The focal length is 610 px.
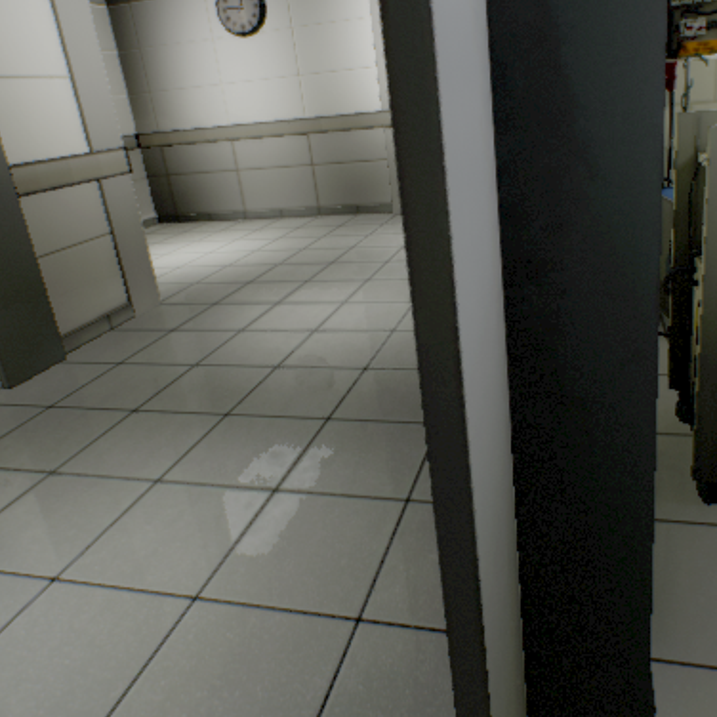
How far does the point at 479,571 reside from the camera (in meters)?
0.78

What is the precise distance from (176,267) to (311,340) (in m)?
2.63

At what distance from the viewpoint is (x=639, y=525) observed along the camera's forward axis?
1.07 metres

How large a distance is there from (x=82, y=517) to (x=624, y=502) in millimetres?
1964

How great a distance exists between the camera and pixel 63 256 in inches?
154

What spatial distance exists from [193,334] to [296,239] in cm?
254

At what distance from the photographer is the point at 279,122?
22.8 feet

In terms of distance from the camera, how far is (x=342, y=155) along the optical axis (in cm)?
692

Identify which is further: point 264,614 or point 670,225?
point 670,225

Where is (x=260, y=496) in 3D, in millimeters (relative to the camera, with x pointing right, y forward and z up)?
(-337, 2309, -480)

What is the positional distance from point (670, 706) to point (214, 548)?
1.36 m

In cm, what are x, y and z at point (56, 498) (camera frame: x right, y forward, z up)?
(-112, 251, -51)

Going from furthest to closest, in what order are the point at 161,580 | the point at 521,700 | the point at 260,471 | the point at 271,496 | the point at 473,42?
the point at 260,471 → the point at 271,496 → the point at 161,580 → the point at 521,700 → the point at 473,42

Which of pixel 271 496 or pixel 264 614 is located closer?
pixel 264 614

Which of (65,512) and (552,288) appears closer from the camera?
(552,288)

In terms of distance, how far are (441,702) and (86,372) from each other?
286cm

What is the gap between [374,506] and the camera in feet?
7.06

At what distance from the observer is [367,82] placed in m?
6.47

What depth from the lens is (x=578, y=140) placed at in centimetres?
83

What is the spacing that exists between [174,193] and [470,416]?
7.90 meters

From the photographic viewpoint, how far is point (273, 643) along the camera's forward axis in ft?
5.62

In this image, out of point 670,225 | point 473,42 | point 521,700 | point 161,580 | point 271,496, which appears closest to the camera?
point 473,42

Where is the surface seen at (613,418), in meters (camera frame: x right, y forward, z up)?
(0.43, 1.00, -0.10)
